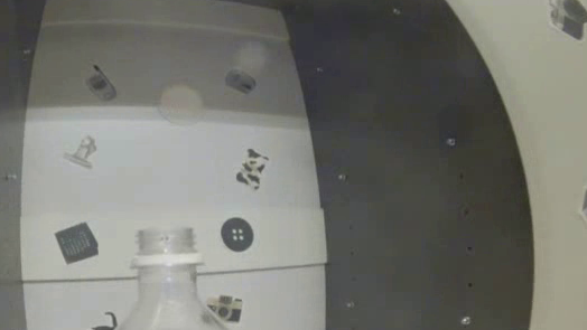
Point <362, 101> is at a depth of 16 inches.
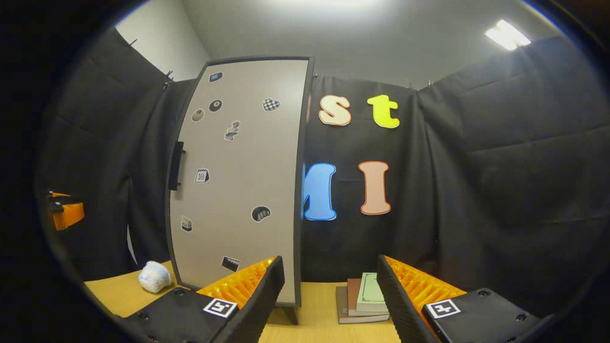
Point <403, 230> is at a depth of 33 inches.
